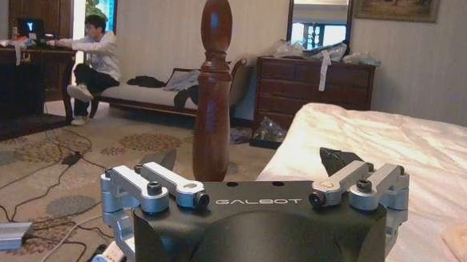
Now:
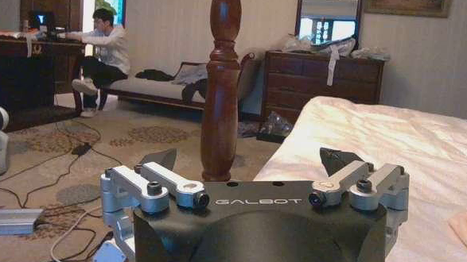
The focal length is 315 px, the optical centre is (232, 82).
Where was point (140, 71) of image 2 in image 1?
[132, 78]
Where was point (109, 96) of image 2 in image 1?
[100, 103]
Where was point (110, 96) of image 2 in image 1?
[102, 103]
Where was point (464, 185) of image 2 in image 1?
[456, 195]
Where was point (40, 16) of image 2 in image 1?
[29, 23]
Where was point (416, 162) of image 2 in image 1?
[408, 172]
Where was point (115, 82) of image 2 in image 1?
[107, 90]
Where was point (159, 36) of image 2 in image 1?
[151, 42]
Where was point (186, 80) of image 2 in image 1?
[178, 86]
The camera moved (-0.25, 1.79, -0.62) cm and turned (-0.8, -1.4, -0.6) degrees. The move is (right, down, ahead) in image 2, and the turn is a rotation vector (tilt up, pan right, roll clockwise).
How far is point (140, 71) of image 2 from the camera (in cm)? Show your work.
In image 1: (132, 78)
Lens distortion: small
Corrected for the turn = (132, 78) rotated by (0.8, 1.4, 0.6) degrees = (140, 73)
Parallax in y = 73 − 71 = 2 px, too small to triangulate
Depth by eye ≈ 440.0 cm
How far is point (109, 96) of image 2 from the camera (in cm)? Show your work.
In image 1: (100, 103)
Lens distortion: small
Corrected for the turn = (100, 103) rotated by (0.8, 1.4, 0.6) degrees = (109, 97)
Parallax in y = 97 − 96 = 1 px, too small to triangulate
Depth by eye ≈ 443.3 cm
